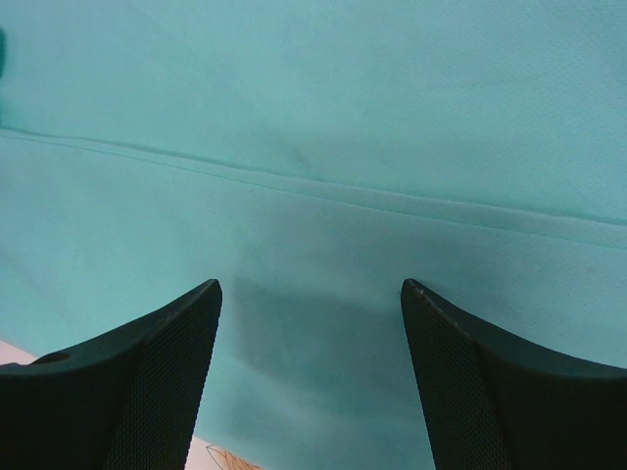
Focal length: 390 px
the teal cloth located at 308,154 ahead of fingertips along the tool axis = 0.052 m
